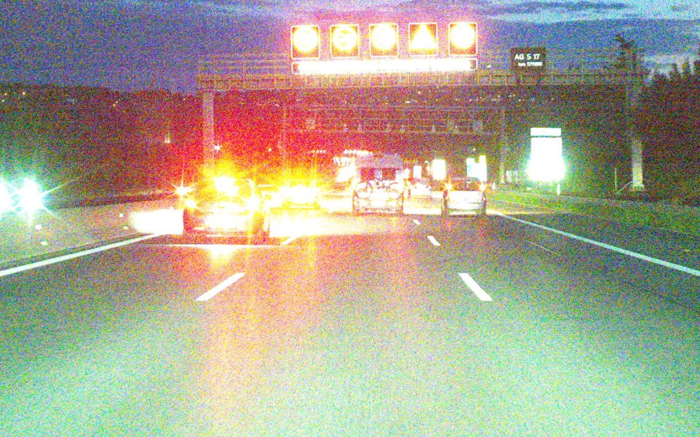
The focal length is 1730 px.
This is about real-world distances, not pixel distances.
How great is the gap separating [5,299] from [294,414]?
10238 millimetres

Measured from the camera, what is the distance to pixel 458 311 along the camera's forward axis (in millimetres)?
19067

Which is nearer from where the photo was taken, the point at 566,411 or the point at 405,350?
the point at 566,411

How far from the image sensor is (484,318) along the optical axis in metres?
18.3

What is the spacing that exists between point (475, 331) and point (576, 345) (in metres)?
1.44

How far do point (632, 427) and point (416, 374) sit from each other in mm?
2878

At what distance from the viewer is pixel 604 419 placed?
10.8 metres

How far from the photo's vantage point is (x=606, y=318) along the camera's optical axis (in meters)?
18.6

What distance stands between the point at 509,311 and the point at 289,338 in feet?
13.6

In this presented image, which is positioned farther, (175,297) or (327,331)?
(175,297)

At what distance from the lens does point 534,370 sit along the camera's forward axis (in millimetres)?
13475

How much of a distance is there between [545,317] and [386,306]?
206 cm

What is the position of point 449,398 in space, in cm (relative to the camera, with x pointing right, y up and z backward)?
(69, -122, -1184)

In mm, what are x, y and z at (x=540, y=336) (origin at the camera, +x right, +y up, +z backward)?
(1810, -1117, -16398)

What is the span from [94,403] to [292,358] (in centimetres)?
310

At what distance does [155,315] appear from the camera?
18.5m

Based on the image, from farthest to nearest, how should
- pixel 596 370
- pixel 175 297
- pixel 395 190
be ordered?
pixel 395 190 > pixel 175 297 > pixel 596 370

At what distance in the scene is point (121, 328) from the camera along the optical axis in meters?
17.0

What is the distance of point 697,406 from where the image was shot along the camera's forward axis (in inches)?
455

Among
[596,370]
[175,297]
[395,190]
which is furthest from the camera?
[395,190]

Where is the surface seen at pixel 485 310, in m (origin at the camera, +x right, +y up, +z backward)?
(1.53, -1.04, -19.47)

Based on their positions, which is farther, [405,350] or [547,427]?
[405,350]

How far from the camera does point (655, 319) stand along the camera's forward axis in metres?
18.6
